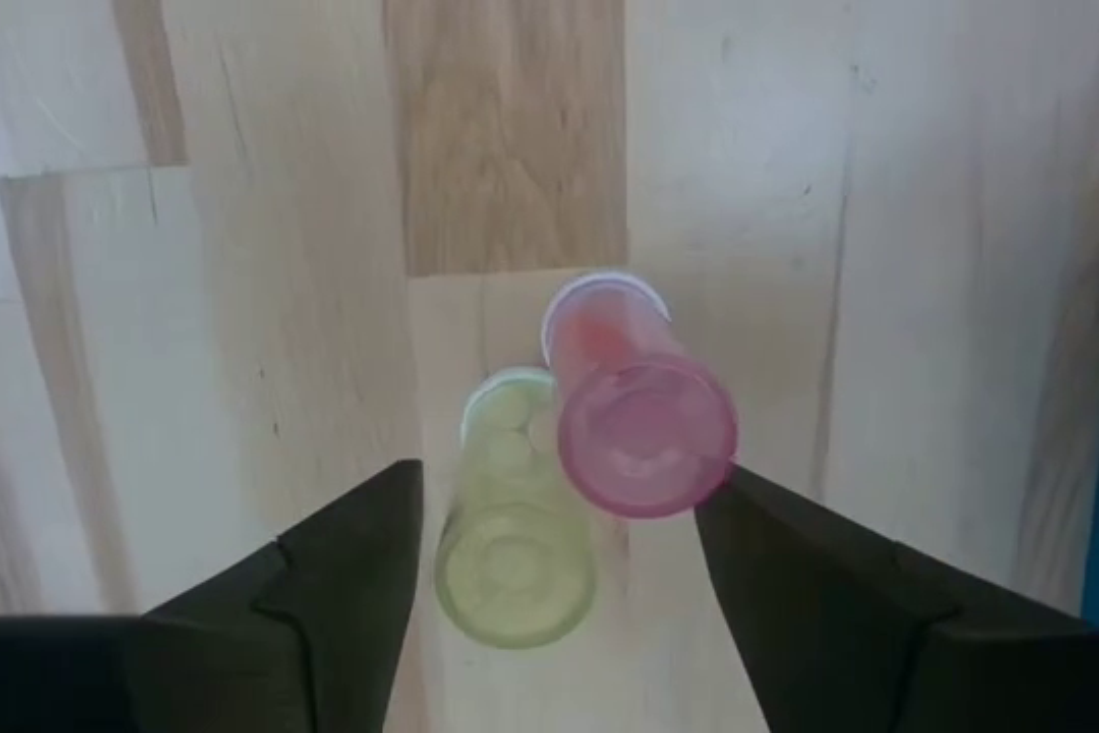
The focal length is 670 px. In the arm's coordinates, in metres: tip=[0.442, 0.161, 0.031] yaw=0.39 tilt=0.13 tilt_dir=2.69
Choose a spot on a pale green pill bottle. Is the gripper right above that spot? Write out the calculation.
Pale green pill bottle: pixel (513, 540)
Where the gripper would land: (565, 483)
Offset right in the picture ~ -0.007 m
Offset up in the picture ~ 0.002 m
Picture right, in the arm's axes = (cos(yaw), sin(yaw)) = (cos(0.39), sin(0.39)) = (0.925, 0.380)
Picture up, in the arm's axes = (-sin(yaw), cos(yaw)) = (-0.380, 0.925)
Move = offset right * picture right + offset up * picture up = -0.007 * (0.925, 0.380) + 0.002 * (-0.380, 0.925) = (-0.007, -0.001) m
New position = tip + move = (0.442, 0.161) + (-0.007, -0.001) = (0.435, 0.160) m
Length of the move = sqrt((-0.007)**2 + (-0.001)**2) = 0.007 m
Lined up (within 0.02 m)? 0.007 < 0.02, so yes
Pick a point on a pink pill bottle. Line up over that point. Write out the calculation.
Pink pill bottle: pixel (638, 424)
Where the gripper would land: (565, 483)
Offset right in the picture ~ 0.008 m
Offset up in the picture ~ 0.018 m
Picture right, in the arm's axes = (cos(yaw), sin(yaw)) = (cos(0.39), sin(0.39)) = (0.925, 0.380)
Picture up, in the arm's axes = (-sin(yaw), cos(yaw)) = (-0.380, 0.925)
Move = offset right * picture right + offset up * picture up = 0.008 * (0.925, 0.380) + 0.018 * (-0.380, 0.925) = (0.001, 0.020) m
New position = tip + move = (0.442, 0.161) + (0.001, 0.020) = (0.443, 0.181) m
Length of the move = sqrt(0.001**2 + 0.020**2) = 0.02002 m
Lined up before the move (within 0.02 m)? 0.02002 >= 0.02, so no
